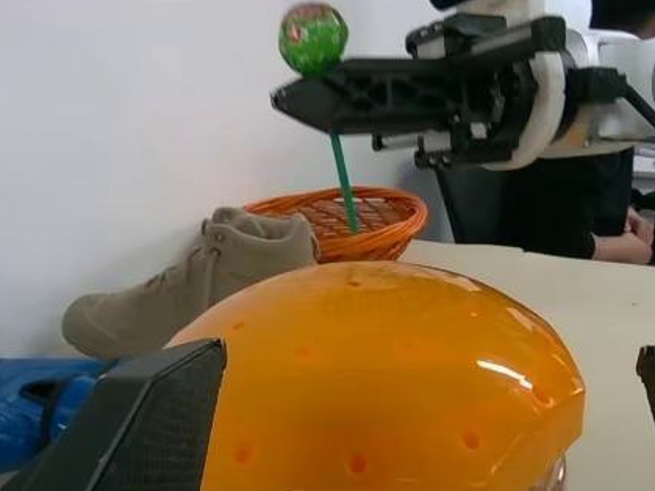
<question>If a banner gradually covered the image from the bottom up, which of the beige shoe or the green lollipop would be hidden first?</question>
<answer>the beige shoe</answer>
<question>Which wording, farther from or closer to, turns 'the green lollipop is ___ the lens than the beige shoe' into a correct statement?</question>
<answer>closer to</answer>
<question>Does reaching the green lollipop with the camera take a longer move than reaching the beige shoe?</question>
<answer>no</answer>
